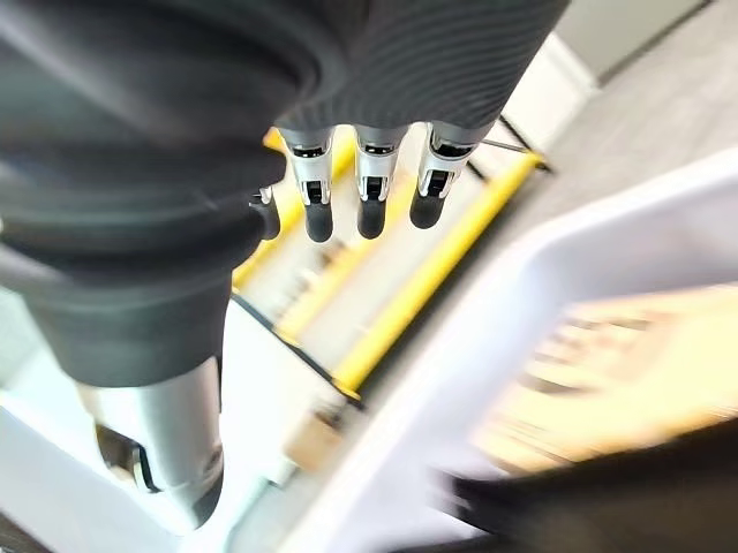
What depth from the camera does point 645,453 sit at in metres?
0.15

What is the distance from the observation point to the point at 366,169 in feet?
0.56

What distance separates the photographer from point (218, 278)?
0.06m

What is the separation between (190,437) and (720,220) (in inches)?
11.62

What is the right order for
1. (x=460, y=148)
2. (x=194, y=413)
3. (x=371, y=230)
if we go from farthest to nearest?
(x=371, y=230), (x=460, y=148), (x=194, y=413)

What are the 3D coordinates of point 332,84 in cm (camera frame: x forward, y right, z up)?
(6.7, -0.3, 3.8)

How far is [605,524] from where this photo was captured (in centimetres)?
14.3

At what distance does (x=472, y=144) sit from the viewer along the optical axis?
0.12 meters

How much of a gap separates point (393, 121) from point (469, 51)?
0.02 m

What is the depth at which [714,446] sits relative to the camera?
0.14 meters

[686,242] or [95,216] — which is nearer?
[95,216]

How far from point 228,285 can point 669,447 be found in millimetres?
185

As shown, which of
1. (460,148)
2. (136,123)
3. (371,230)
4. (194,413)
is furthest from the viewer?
(371,230)

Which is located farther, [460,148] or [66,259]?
[460,148]

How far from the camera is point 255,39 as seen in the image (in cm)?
4.9

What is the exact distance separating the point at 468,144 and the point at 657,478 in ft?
0.49

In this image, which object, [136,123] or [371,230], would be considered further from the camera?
[371,230]

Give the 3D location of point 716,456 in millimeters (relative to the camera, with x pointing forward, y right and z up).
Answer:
(136, 139, -62)

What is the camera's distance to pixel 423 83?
0.07 m

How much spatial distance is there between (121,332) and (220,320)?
1.9 cm

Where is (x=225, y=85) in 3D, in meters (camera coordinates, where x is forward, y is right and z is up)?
(0.047, -0.016, 0.027)

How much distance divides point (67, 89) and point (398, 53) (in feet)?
0.17

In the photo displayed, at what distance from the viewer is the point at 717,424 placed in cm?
14.7
